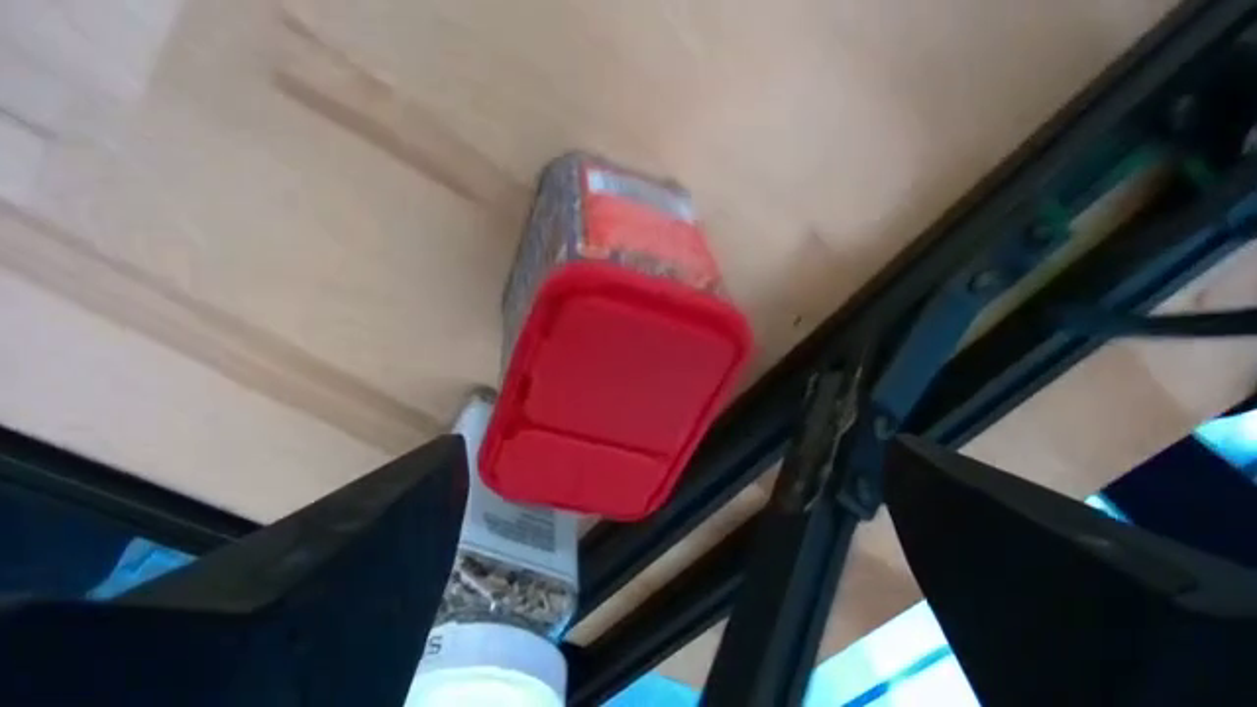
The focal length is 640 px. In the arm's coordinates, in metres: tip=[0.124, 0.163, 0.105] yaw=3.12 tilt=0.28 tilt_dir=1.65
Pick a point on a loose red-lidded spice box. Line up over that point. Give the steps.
Loose red-lidded spice box: pixel (611, 395)
Going straight down, the gripper lands at: (670, 340)
Gap right in the picture ≈ -0.013 m
Gap up in the picture ≈ -0.015 m
Picture right, in the arm's axes = (cos(yaw), sin(yaw)) = (cos(3.12), sin(3.12)) = (-1.000, 0.022)
Picture up, in the arm's axes = (-sin(yaw), cos(yaw)) = (-0.022, -1.000)
Move = gap right × picture right + gap up × picture up = -0.013 × (-1.000, 0.022) + (-0.015) × (-0.022, -1.000) = (0.013, 0.015) m
New position = tip + move = (0.124, 0.163) + (0.013, 0.015) = (0.137, 0.178) m
Distance to move = √(0.013² + 0.015²) = 0.01985 m
Lined up already (within 0.02 m)? 0.01985 < 0.02, so yes
